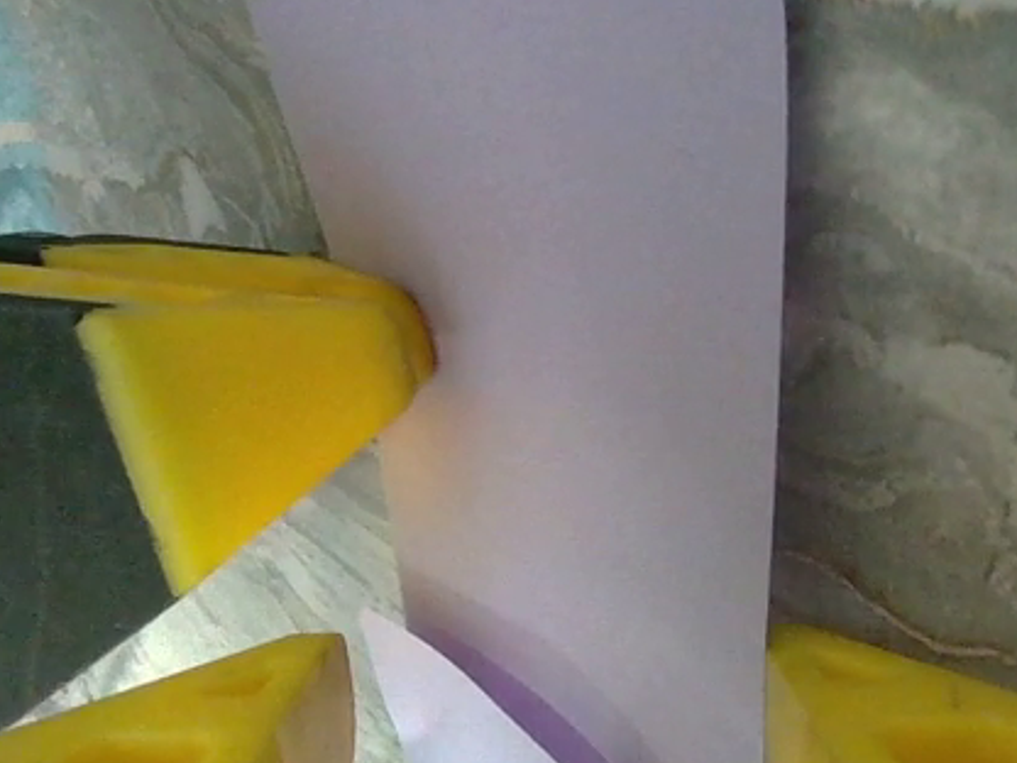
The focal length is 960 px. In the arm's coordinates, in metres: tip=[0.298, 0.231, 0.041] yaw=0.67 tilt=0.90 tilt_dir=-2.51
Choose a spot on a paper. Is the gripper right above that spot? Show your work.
Paper: at (534, 89)
Spot straight below the gripper: (723, 563)
Error right in the picture ≈ -0.030 m
Error up in the picture ≈ 0.049 m
Picture right, in the arm's axes = (cos(yaw), sin(yaw)) = (cos(0.67), sin(0.67)) = (0.784, 0.621)
Picture up, in the arm's axes = (-sin(yaw), cos(yaw)) = (-0.621, 0.784)
Move = error right × picture right + error up × picture up = -0.030 × (0.784, 0.621) + 0.049 × (-0.621, 0.784) = (-0.054, 0.020) m
Target = tip + move = (0.298, 0.231) + (-0.054, 0.020) = (0.244, 0.251) m
Length of the move = √((-0.054)² + 0.020²) = 0.058 m
Lined up (within 0.02 m)? 0.058 ≥ 0.02, so no
